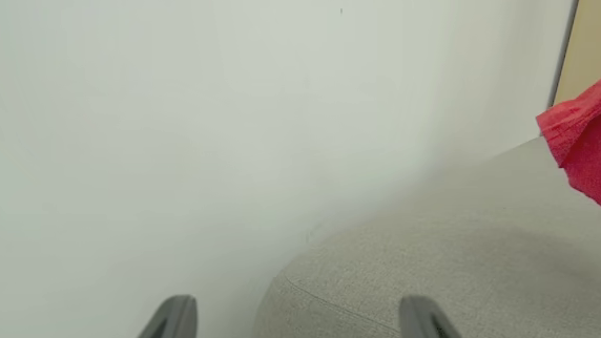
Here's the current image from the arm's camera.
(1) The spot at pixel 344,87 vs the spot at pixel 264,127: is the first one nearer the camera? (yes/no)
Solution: No.
